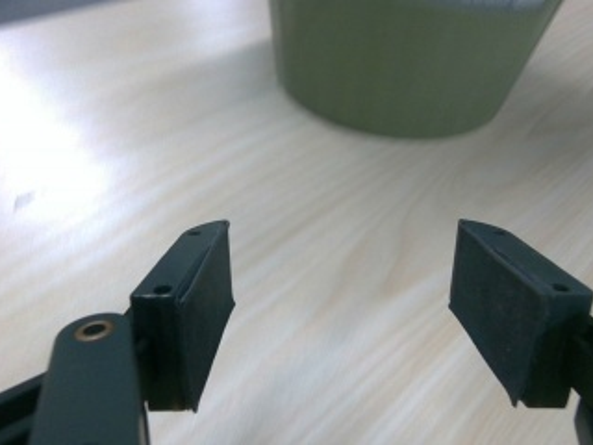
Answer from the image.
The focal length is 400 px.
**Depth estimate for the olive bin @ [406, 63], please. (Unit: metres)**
Approx. 0.204 metres.

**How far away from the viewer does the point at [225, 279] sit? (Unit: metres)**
Approx. 0.095 metres.

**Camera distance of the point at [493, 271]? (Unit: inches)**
Approx. 3.2 inches.

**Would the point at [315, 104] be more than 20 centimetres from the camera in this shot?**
Yep.

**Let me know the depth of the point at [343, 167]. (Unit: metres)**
Approx. 0.230 metres.

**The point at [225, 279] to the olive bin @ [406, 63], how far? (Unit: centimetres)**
Approx. 16.2 centimetres.

